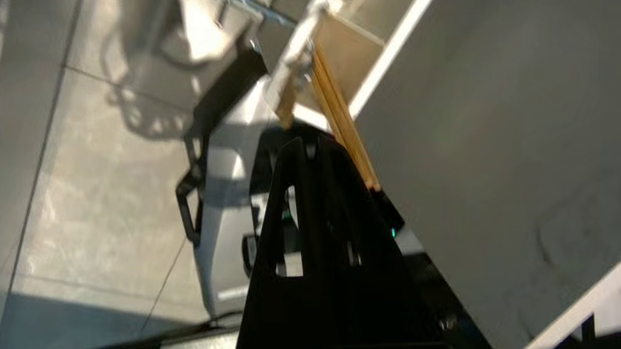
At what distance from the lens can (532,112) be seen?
0.265m

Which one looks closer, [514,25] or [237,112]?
[514,25]

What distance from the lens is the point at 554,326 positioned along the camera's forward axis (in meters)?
0.232

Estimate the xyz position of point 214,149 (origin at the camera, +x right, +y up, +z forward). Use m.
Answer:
(-0.171, 0.044, 0.704)

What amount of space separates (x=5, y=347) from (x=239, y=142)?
1041mm

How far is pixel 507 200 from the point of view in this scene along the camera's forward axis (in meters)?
0.269

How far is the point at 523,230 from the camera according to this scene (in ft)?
0.843

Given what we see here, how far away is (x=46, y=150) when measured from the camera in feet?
2.780

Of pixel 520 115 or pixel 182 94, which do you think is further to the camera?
pixel 182 94

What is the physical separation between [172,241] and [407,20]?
927 millimetres

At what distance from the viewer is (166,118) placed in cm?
88.7

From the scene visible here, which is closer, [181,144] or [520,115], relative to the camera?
[520,115]

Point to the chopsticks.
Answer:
(341, 123)

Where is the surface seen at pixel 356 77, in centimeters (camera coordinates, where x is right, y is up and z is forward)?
(3.7, 8.2, 34.2)

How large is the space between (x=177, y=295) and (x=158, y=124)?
555mm

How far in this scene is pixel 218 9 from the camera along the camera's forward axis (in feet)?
2.630

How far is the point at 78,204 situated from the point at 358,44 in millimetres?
867

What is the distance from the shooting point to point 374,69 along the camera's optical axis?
0.331m
